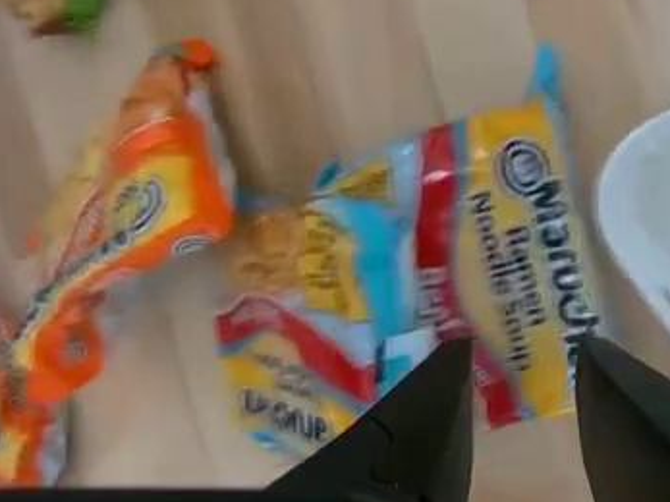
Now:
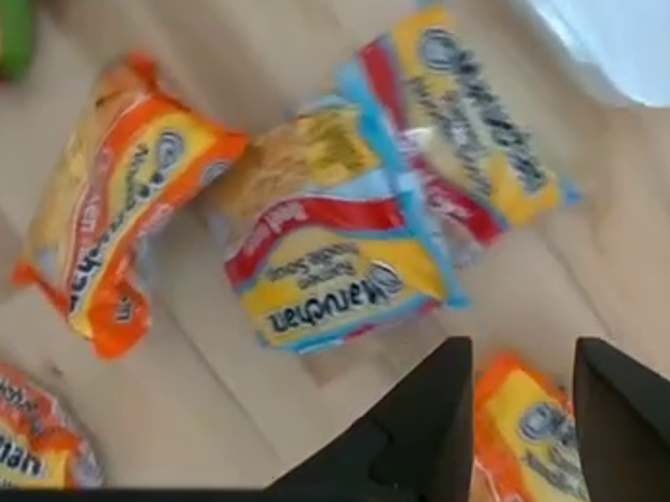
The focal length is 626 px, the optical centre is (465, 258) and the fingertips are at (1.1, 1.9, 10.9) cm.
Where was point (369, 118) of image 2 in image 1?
[374, 256]
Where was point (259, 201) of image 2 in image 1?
[246, 283]
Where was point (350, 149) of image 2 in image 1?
[340, 285]
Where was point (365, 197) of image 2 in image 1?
[341, 348]
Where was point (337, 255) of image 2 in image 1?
[307, 381]
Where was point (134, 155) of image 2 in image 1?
[126, 187]
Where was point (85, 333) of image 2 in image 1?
[25, 364]
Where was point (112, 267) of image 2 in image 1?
[64, 309]
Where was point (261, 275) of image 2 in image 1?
[242, 349]
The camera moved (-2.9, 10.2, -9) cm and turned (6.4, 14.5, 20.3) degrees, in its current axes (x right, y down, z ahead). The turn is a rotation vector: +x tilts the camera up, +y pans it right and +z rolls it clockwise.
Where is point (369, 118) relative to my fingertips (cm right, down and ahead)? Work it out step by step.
Match in image 1: (374, 256)
Lens distortion: small
Without the rotation = (374, 256) rotated by (-6.4, -14.5, -20.3) degrees = (222, 391)
Parallax in y = 391 - 118 = 273 px
Pixels from centre = 391 - 258 = 133 px
Depth = (focal length · move down - pixels from centre · move ahead) / parallax = (626 · 10.2 - 133 · (-9)) / 273 = (6385.2 - (-1197)) / 273 = 7582.2 / 273 = 27.8 cm
Right of the camera = (x - centre x) · depth / focal length = (369 - 465) · 27.8 / 626 = -4.3 cm
Down from the camera = (y - centre y) · depth / focal length = (118 - 258) · 27.8 / 626 = -6.2 cm
From the fingertips = (right, down, depth) - fingertips = (-4.3, -6.2, 27.8) - (1.1, 1.9, 10.9) = (-5.4, -8.1, 16.9) cm
Would the fingertips close on that exact spot? no
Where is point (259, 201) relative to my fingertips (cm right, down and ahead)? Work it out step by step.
Match in image 1: (246, 283)
Lens distortion: small
Without the rotation = (246, 283) rotated by (-6.4, -14.5, -20.3) degrees = (84, 478)
Parallax in y = 478 - 201 = 277 px
Pixels from centre = 478 - 258 = 220 px
Depth = (focal length · move down - pixels from centre · move ahead) / parallax = (626 · 10.2 - 220 · (-9)) / 277 = (6385.2 - (-1980)) / 277 = 8365.2 / 277 = 30.2 cm
Right of the camera = (x - centre x) · depth / focal length = (259 - 465) · 30.2 / 626 = -9.9 cm
Down from the camera = (y - centre y) · depth / focal length = (201 - 258) · 30.2 / 626 = -2.7 cm
From the fingertips = (right, down, depth) - fingertips = (-9.9, -2.7, 30.2) - (1.1, 1.9, 10.9) = (-11.0, -4.6, 19.3) cm
Would the fingertips close on that exact spot? no
